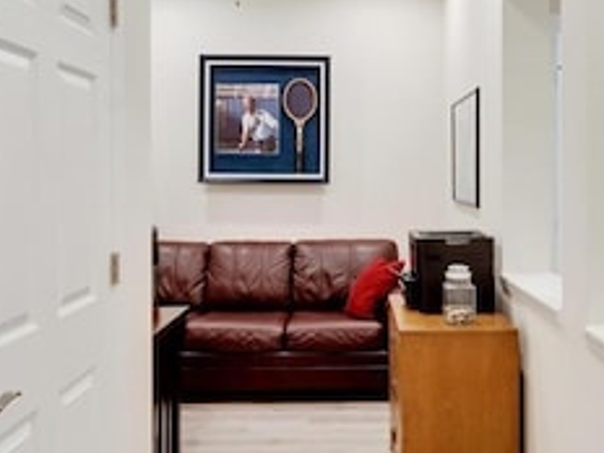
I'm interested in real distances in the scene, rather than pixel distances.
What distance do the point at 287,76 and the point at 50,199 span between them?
3982mm

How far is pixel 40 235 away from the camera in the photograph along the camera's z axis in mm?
1758

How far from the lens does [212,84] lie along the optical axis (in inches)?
222

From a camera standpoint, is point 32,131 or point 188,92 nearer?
point 32,131

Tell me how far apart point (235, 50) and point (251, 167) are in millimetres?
867

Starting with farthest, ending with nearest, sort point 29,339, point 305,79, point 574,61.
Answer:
point 305,79 > point 574,61 > point 29,339

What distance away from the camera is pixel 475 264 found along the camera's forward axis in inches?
137

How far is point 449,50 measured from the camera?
17.0 ft

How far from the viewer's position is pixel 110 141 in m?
2.25

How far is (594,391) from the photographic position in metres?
2.15

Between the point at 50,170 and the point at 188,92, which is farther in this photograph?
the point at 188,92

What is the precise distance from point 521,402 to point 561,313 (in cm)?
71

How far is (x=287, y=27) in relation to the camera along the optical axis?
5.64 metres

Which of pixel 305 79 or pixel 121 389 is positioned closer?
pixel 121 389

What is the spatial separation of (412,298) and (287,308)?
1.93m

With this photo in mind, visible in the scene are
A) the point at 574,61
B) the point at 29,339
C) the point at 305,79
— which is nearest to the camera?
the point at 29,339

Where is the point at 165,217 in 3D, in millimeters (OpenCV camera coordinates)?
(-985, -72, 5705)

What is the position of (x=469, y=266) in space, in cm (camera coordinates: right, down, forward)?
(78, 18, 346)

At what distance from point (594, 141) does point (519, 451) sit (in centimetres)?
144

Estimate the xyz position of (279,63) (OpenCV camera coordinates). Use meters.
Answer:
(-0.15, -1.20, 5.62)

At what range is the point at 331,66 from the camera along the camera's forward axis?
562 cm

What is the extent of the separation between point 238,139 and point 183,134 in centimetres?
41

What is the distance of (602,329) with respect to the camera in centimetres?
212
